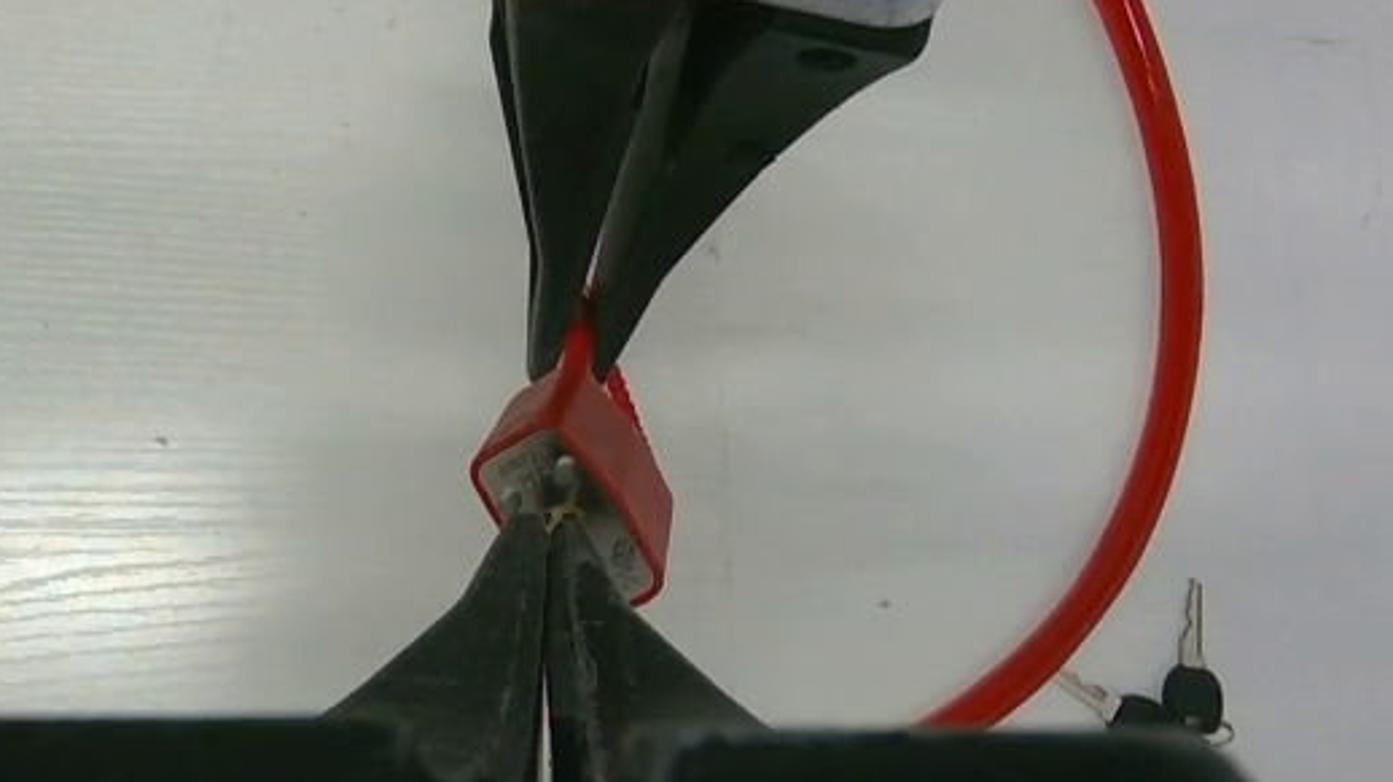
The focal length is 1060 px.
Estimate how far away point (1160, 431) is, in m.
0.375
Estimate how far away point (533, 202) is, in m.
0.182
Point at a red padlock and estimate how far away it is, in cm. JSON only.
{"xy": [563, 417], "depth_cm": 16.1}
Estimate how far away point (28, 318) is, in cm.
29.3
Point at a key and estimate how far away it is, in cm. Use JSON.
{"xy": [1192, 694], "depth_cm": 36.7}
